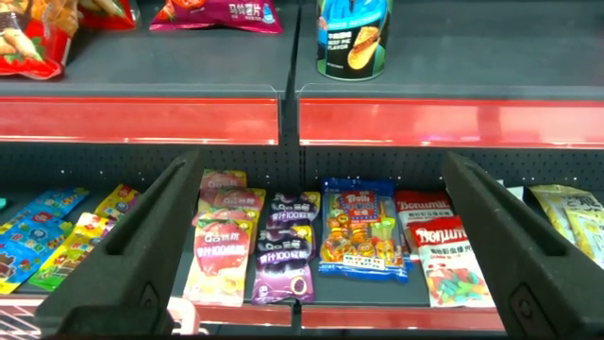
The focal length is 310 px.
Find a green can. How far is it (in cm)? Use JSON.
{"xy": [353, 20], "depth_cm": 24.1}
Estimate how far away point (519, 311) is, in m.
0.08
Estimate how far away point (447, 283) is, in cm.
54.7
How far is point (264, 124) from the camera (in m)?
0.26
